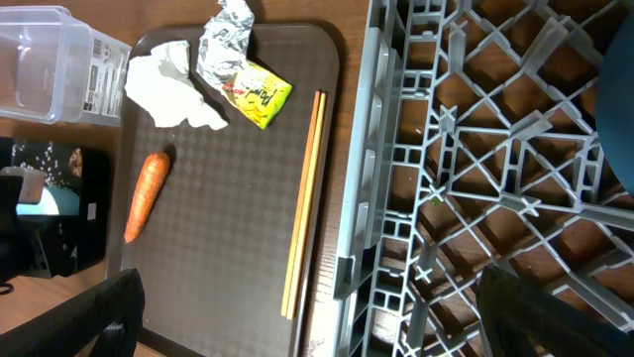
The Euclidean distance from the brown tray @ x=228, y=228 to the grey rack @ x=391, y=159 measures 8 in.
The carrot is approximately 1 in in width.
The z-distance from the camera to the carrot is 16 in.
